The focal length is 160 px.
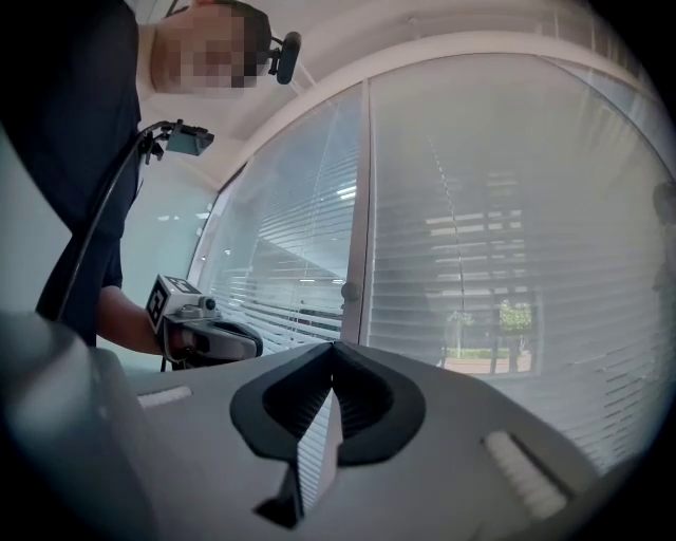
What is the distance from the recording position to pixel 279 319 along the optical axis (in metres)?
0.384

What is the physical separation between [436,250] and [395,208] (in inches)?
4.46

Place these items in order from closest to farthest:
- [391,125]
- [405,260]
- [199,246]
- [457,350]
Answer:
[457,350], [405,260], [391,125], [199,246]

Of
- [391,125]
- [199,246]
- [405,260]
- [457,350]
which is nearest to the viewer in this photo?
[457,350]

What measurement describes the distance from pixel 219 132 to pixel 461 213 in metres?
2.511

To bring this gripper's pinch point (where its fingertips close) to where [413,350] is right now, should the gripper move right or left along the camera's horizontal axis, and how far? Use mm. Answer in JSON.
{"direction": "right", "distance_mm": 116}

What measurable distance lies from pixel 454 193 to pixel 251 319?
1.935ft

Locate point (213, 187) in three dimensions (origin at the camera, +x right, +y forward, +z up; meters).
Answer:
(-1.357, 1.458, 0.854)

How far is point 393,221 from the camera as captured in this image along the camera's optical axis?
278 millimetres

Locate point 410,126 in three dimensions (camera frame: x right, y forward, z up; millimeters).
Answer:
(208, 338, 378)

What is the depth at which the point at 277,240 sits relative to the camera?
0.499 m

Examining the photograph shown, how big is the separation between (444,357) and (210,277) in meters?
0.994

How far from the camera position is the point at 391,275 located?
24.9 cm

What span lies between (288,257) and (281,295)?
0.107 m

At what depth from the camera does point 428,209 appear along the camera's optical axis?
0.248 metres

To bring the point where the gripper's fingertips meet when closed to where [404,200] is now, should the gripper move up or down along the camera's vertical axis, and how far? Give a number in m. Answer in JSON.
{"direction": "up", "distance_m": 0.173}

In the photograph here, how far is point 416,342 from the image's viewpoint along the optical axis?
196 millimetres

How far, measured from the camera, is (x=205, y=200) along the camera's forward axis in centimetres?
139.8

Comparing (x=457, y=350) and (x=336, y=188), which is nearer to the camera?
(x=457, y=350)

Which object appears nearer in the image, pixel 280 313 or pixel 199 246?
pixel 280 313

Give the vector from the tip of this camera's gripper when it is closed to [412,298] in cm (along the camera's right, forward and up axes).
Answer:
(12.2, 11.5, 0.1)

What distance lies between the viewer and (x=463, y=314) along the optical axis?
17.6 cm

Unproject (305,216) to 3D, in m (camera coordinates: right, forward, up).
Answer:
(-0.085, 0.457, 0.139)

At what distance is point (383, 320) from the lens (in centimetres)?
23.1

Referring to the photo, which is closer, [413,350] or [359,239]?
[413,350]

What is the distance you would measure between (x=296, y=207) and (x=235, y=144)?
207.8 centimetres

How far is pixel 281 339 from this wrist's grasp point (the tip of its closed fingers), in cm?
30.9
